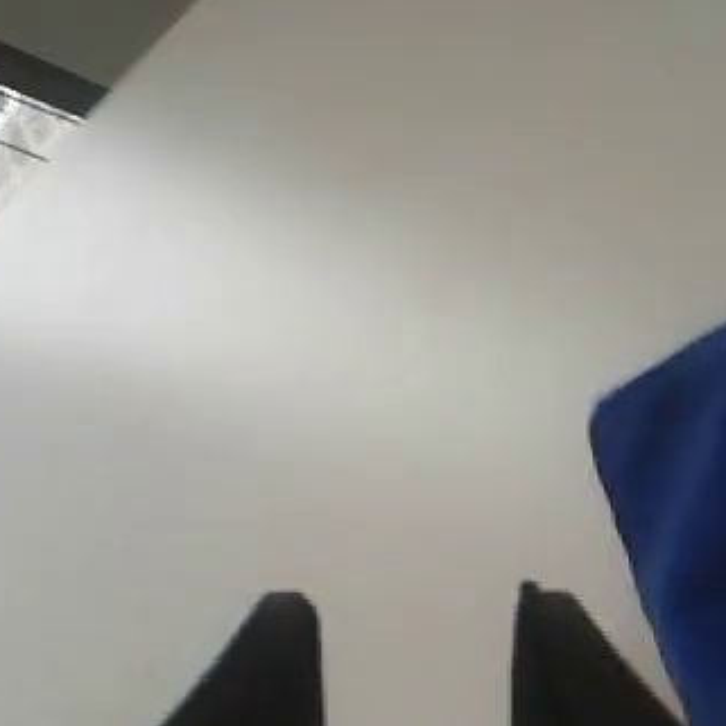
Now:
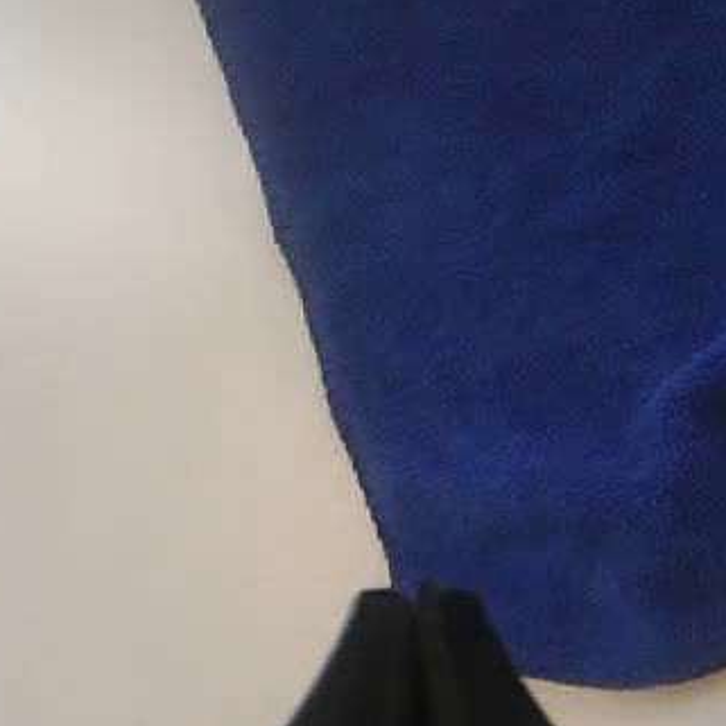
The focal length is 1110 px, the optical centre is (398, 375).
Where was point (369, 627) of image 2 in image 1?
on the gripper
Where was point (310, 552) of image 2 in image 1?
out of view
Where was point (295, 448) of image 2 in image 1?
out of view
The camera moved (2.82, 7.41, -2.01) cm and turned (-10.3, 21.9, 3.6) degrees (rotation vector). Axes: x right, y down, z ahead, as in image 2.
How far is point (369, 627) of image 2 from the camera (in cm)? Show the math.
Same point in image 1: it moves with the camera, so can't triangulate
Depth by eye ≈ 10.4 cm
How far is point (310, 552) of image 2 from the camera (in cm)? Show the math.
Same point in image 1: out of view, so can't triangulate
Depth by eye ≈ 28.7 cm
